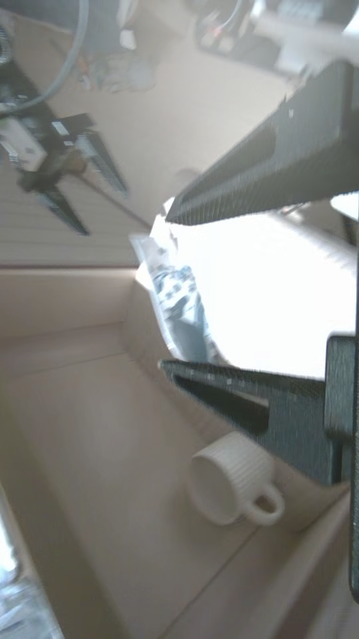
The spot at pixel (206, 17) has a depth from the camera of 56.3 cm.
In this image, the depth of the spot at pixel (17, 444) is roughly 41.9 cm.
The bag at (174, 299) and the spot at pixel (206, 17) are 49.3 cm apart.
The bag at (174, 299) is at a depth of 54.6 cm.
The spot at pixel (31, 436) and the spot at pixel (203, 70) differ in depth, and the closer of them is the spot at pixel (31, 436).
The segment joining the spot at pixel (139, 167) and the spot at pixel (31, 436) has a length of 145.0 cm.
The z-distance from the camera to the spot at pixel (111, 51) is 149.7 cm.
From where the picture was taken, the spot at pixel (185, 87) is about 137.8 cm away.
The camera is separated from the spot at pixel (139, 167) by 158.7 cm.
